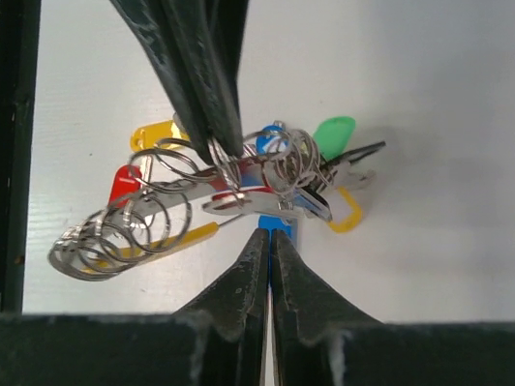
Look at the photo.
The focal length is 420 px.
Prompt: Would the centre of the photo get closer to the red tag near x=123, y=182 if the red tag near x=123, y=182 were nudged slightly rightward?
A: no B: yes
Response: B

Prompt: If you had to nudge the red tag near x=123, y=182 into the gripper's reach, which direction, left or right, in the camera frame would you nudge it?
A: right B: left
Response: A

